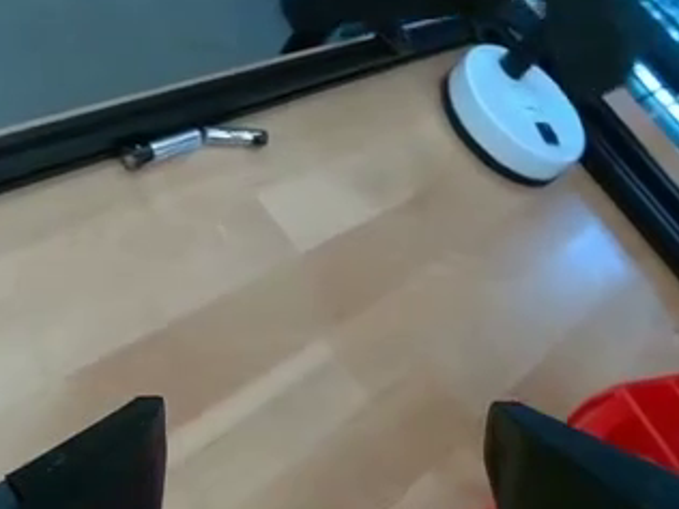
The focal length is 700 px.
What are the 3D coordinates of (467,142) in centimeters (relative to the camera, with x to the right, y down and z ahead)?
(9.9, -8.8, 58.2)

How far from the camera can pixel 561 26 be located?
20.8 cm

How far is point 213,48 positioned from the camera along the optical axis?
6.098 feet

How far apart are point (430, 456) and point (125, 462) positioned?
1.091 feet

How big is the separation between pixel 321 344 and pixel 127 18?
158.9 centimetres

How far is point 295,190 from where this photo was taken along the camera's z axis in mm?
449

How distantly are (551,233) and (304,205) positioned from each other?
9.03 inches

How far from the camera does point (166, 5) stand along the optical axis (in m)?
1.849

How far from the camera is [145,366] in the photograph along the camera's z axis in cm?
32.7

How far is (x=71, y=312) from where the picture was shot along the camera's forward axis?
1.051ft

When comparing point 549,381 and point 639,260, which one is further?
point 639,260

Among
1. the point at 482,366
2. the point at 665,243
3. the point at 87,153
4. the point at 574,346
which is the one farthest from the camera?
the point at 665,243

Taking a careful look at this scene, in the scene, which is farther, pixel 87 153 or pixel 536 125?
pixel 536 125

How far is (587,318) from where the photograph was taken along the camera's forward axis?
21.26 inches

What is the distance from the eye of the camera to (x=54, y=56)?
5.102ft

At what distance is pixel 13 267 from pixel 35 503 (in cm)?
28.1

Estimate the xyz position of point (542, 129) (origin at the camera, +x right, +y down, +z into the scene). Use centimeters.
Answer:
(15.9, -9.8, 59.3)

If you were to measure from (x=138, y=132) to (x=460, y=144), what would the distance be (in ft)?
0.916

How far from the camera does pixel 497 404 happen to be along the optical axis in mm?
111

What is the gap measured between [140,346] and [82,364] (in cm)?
3.1

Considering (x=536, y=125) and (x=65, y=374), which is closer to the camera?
(x=65, y=374)

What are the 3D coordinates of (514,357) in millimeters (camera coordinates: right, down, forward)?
(113, 69, 475)

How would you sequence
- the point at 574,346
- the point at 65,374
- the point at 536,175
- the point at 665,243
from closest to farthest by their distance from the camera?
the point at 65,374
the point at 574,346
the point at 536,175
the point at 665,243
